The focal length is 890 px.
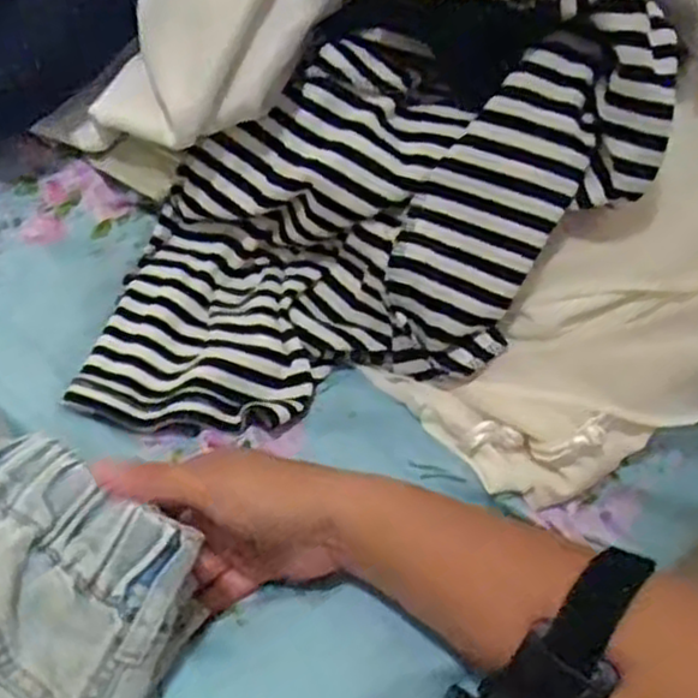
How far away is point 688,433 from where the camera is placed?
19.56 inches

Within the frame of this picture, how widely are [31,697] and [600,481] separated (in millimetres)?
296

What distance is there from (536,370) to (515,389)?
0.051 ft

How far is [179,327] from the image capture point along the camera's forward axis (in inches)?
19.63

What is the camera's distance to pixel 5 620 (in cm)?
34.5

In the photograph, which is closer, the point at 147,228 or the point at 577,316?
the point at 577,316

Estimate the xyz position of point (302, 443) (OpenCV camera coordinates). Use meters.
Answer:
(-0.024, 0.049, 0.461)

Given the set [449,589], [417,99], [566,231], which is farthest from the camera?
[417,99]

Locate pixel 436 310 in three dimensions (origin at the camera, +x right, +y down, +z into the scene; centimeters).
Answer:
(4.5, -2.0, 46.1)

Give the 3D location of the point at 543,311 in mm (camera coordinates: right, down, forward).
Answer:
(100, -19, 467)

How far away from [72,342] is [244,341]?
97mm

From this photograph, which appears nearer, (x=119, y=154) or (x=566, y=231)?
(x=566, y=231)

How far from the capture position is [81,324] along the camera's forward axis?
0.498m

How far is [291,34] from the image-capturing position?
472mm

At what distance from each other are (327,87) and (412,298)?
12.8cm

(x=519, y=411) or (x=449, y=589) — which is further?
(x=519, y=411)

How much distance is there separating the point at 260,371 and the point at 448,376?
0.329 feet

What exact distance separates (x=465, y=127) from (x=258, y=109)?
4.41 inches

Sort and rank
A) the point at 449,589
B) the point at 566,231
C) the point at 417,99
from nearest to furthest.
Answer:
the point at 449,589, the point at 566,231, the point at 417,99

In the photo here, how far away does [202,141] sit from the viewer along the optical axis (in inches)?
20.00

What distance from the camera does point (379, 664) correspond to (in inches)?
15.21

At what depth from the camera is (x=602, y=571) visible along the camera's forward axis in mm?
360

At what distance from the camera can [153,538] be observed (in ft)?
1.182
